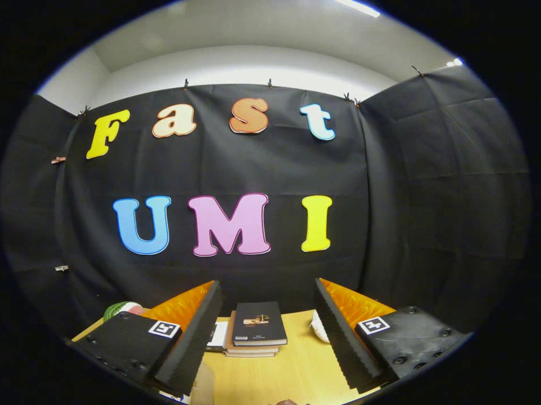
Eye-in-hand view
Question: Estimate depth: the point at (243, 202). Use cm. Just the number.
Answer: 84.2

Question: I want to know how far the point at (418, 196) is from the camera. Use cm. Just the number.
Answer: 73.9

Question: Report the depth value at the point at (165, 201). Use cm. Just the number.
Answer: 76.2

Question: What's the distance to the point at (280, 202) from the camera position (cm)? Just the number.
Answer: 88.2

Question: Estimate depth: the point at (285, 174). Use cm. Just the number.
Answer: 90.0

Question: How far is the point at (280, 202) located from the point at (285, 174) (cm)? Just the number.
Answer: 16.3

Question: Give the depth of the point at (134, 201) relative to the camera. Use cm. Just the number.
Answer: 72.0

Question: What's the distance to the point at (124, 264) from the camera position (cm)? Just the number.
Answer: 67.8

